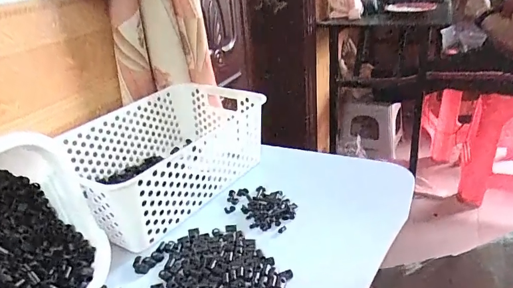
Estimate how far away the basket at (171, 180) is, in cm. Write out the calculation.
Edges: (81, 188), (266, 97)
True size ≈ 32.0 cm
Size in pixels = √((266 − 81)² + (188 − 97)²) = 206 px
Focal length ≈ 400 px
Distance = focal length × true size / size in pixels = 400 × 32.0 / 206 = 62.1 cm
